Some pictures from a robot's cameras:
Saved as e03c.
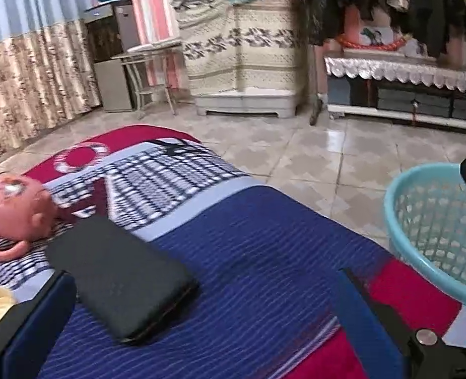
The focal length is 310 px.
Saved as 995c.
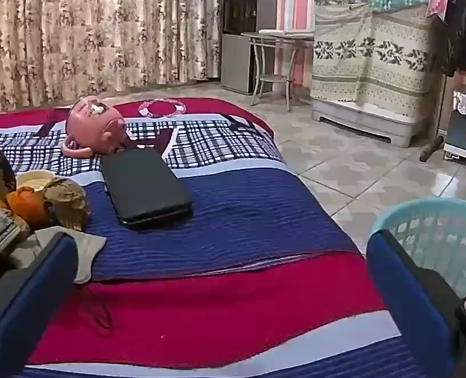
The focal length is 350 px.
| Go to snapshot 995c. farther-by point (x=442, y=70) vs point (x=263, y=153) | 1029 mm |
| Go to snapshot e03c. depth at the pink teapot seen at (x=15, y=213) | 267 mm |
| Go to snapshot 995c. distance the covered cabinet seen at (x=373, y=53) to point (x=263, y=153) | 1690 mm |
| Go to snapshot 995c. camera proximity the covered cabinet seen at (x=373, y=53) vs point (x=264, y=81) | The covered cabinet seen at (x=373, y=53) |
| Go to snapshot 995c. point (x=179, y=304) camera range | 259 mm |
